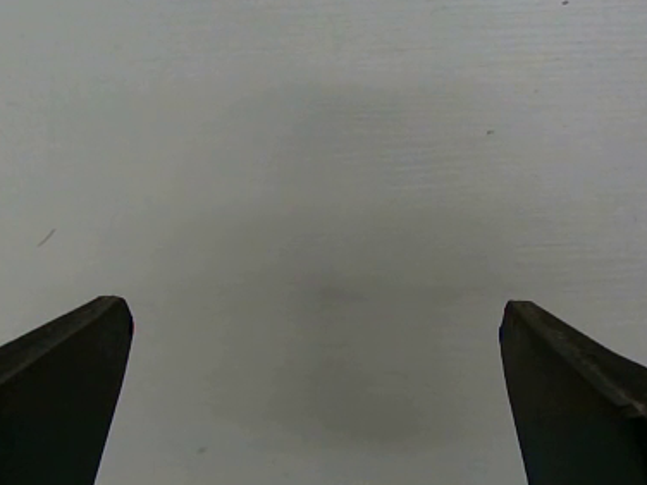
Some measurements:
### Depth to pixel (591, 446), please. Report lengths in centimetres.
I'd estimate 9.6 centimetres.

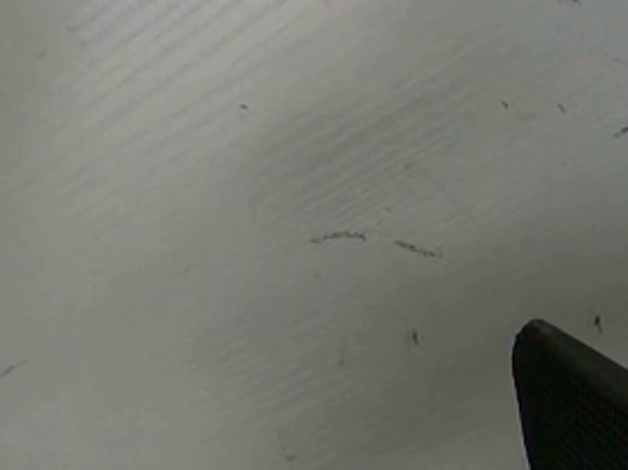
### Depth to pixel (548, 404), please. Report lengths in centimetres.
I'd estimate 13.3 centimetres.

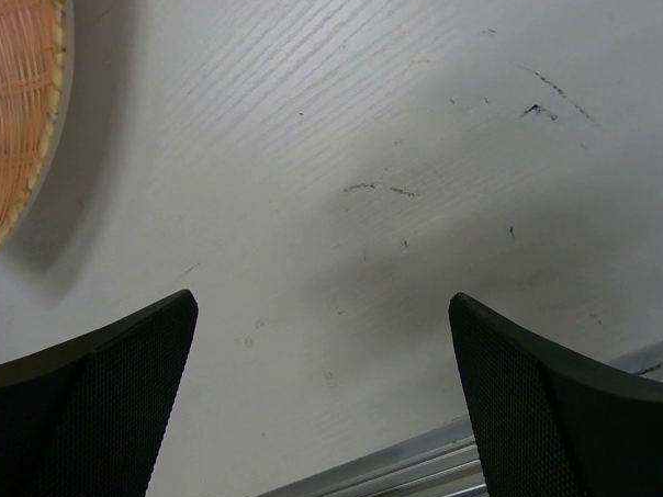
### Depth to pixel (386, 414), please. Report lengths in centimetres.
I'd estimate 24.9 centimetres.

